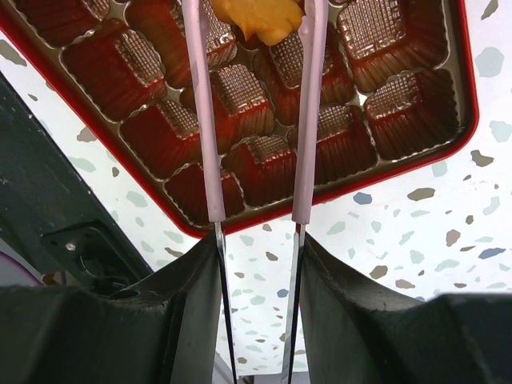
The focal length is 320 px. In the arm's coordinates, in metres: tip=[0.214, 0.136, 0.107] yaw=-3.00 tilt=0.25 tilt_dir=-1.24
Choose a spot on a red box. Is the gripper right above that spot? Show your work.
Red box: at (264, 157)
Going straight down, the gripper lands at: (266, 142)
Error right in the picture: about -0.002 m
Error up in the picture: about -0.013 m
Picture right, in the arm's axes = (cos(yaw), sin(yaw)) = (cos(-3.00), sin(-3.00)) = (-0.990, -0.141)
Picture up, in the arm's axes = (-sin(yaw), cos(yaw)) = (0.141, -0.990)
Move = error right * picture right + error up * picture up = -0.002 * (-0.990, -0.141) + (-0.013) * (0.141, -0.990) = (0.000, 0.013) m
Goal = tip + move = (0.214, 0.136) + (0.000, 0.013) = (0.214, 0.149) m
Length of the move = sqrt(0.000^2 + 0.013^2) = 0.013 m
Lined up (within 0.02 m)? 0.013 < 0.02, so yes
